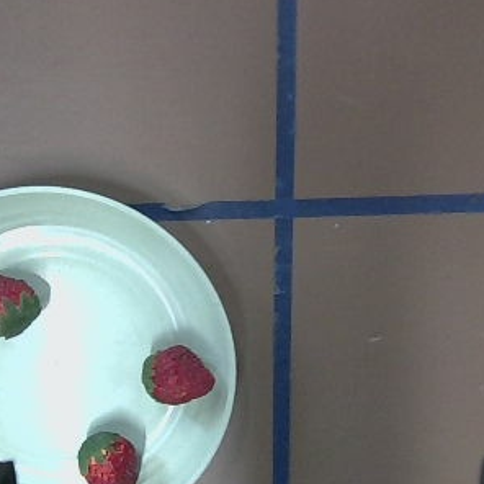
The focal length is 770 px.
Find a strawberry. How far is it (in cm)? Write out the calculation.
Position in the image: (8, 303)
Edges: (0, 336), (15, 279)
Size in pixels = √((15 - 0)² + (336 - 279)²) = 59 px
Actual size ≈ 3.0 cm
Depth = focal length · actual size / size in pixels = 770 · 3.0 / 59 = 39.2 cm
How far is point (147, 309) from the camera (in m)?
0.41
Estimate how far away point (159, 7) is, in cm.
38.5
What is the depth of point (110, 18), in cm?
38.6
